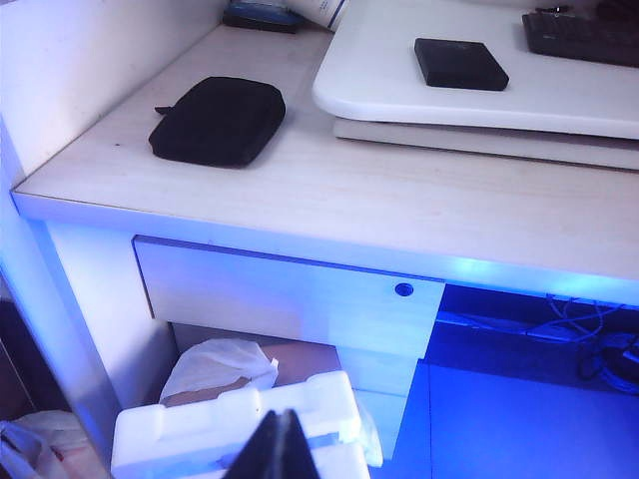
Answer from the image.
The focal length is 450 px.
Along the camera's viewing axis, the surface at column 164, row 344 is 0.712 m out.
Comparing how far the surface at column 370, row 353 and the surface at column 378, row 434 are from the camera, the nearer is the surface at column 370, row 353.
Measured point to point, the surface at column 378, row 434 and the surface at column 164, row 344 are 0.430 m apart.
